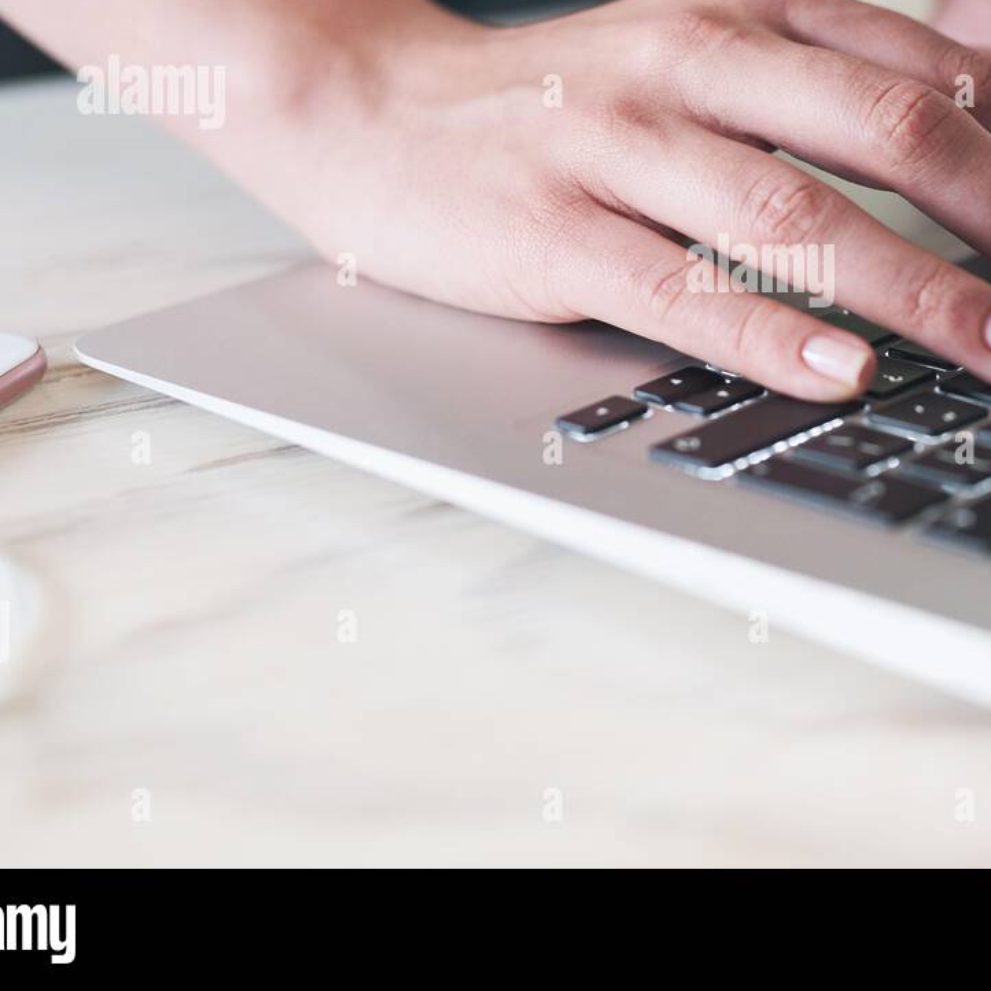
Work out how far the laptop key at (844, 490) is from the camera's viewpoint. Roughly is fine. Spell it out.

Fifty-two centimetres

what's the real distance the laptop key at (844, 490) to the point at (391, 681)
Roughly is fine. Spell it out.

Ten centimetres

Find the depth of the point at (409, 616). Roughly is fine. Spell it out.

Fifty-two centimetres

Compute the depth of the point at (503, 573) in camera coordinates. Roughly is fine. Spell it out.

Fifty-four centimetres

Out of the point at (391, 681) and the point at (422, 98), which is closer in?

The point at (391, 681)

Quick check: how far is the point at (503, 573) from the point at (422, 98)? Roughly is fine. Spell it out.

Nineteen centimetres

